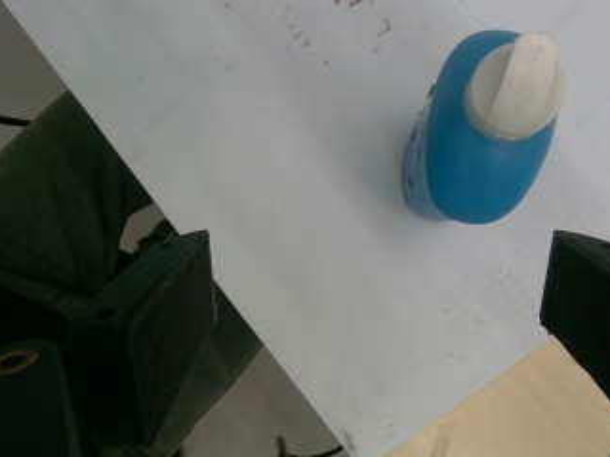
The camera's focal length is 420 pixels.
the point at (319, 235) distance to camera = 34.3 cm
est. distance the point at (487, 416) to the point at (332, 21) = 34.5 cm
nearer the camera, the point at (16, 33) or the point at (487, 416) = the point at (487, 416)
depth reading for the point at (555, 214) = 30.9 cm
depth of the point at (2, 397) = 5.6 cm
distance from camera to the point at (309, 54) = 34.0 cm
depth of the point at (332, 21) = 33.6 cm
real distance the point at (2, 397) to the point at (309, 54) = 33.1 cm
